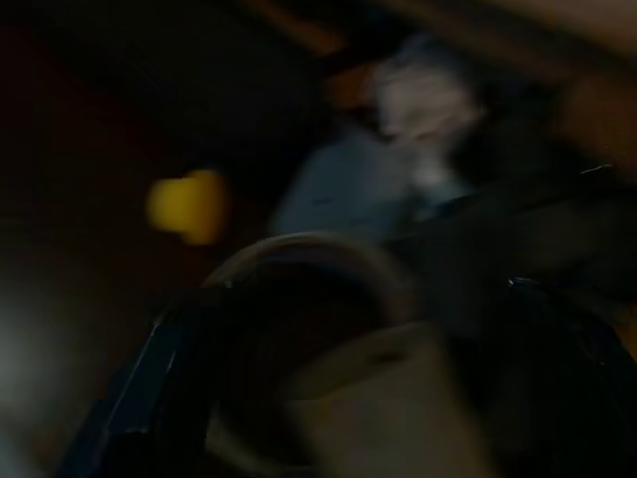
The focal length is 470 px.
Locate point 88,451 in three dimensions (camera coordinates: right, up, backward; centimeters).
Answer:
(-3.0, -2.8, -6.2)

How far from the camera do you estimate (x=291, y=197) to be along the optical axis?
0.199 m

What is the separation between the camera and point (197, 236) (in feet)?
0.603

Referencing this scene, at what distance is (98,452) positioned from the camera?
2.42 inches

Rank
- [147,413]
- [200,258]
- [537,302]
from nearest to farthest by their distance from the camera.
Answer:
1. [147,413]
2. [537,302]
3. [200,258]

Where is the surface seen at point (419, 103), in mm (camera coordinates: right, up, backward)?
(47, 63, -213)

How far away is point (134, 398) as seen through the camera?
6.9 centimetres

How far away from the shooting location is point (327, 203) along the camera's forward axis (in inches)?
7.77

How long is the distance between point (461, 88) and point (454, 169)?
0.039 m

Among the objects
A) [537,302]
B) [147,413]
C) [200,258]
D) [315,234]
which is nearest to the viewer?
[147,413]

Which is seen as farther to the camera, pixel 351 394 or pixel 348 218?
pixel 348 218

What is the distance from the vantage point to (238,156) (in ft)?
0.640

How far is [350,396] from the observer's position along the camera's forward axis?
105mm

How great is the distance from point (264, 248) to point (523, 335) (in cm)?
8.8

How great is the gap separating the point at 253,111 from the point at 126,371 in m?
0.146

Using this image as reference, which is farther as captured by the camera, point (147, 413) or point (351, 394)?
point (351, 394)

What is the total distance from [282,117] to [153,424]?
0.156 m

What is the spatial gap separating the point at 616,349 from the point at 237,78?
0.180m

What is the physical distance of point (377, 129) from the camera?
21.5 cm

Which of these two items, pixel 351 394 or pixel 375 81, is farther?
pixel 375 81

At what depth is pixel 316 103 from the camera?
0.208m

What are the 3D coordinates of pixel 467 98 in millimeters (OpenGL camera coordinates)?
(67, 63, -206)

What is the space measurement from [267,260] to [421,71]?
121mm
